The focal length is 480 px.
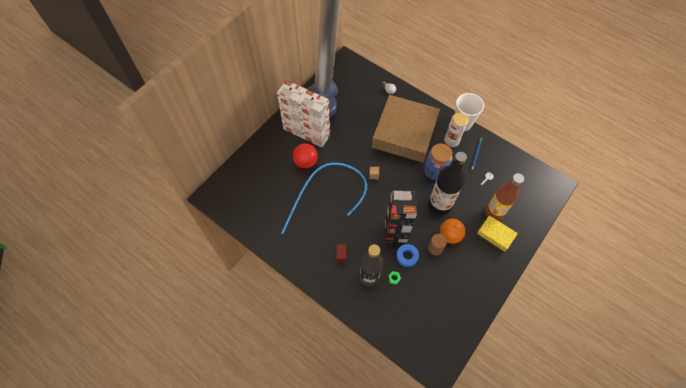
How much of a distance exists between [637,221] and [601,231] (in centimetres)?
20.3

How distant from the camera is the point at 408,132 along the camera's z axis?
1.606m

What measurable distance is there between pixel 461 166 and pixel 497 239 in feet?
1.017

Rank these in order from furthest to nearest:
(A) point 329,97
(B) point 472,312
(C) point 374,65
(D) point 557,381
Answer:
(D) point 557,381 → (C) point 374,65 → (A) point 329,97 → (B) point 472,312

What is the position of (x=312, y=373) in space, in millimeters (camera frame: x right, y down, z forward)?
(-129, 765, 2045)

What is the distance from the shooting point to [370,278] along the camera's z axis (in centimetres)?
136.0

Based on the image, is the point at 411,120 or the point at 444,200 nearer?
the point at 444,200

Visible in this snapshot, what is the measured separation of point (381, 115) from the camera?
1.636 meters

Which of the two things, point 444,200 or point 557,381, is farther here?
point 557,381

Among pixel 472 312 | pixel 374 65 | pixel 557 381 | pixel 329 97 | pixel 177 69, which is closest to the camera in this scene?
pixel 177 69

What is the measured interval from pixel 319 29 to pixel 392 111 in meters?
0.430

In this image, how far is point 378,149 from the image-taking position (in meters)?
1.644

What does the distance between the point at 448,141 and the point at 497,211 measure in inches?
11.90

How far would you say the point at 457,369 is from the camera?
4.352 feet

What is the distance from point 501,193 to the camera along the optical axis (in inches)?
55.28

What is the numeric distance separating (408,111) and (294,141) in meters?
0.406

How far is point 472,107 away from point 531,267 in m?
0.993

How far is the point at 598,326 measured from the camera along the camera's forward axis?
2.142m

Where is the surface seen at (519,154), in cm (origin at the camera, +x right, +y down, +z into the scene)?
(60.5, -13.4, 164.1)

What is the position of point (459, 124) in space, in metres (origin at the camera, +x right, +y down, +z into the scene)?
(0.374, -0.224, 1.534)

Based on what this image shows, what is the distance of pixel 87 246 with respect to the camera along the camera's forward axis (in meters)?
2.293

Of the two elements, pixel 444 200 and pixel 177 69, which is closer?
pixel 177 69

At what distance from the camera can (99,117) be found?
8.627 ft
